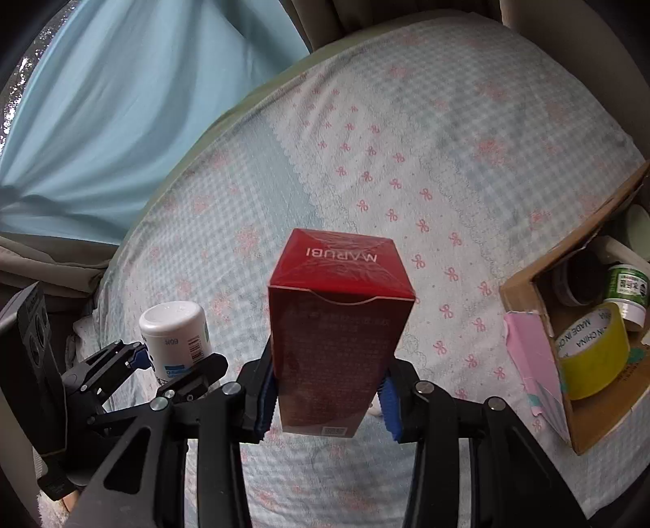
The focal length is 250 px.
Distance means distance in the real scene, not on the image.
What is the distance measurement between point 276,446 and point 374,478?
146 millimetres

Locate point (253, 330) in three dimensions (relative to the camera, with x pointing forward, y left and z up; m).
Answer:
(0.335, 0.102, -0.074)

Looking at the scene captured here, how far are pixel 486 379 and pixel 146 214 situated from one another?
73.4 cm

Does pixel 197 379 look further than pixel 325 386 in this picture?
Yes

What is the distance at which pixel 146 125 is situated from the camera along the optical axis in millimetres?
513

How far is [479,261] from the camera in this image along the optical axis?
22.9 centimetres

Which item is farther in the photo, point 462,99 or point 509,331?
point 462,99

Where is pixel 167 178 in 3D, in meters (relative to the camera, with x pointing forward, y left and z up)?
(0.501, 0.400, 0.252)

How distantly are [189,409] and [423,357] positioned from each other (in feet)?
0.780

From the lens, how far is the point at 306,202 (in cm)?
32.4

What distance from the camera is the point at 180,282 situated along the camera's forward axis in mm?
417

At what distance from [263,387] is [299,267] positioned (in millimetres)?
46

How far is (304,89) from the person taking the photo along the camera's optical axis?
1.146 feet

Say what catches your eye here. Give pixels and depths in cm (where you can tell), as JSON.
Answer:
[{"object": "green-labelled jar", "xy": [628, 288]}, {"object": "tall red box", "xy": [339, 325], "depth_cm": 7.3}, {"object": "dark jar", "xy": [577, 280]}, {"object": "blue curtain", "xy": [122, 102]}, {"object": "open cardboard box", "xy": [524, 284], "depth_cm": 13.5}, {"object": "yellow tape roll", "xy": [589, 353]}]

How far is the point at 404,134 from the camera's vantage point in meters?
0.277

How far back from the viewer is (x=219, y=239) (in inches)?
15.04

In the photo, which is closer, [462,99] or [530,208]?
[530,208]

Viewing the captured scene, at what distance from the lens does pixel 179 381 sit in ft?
0.422
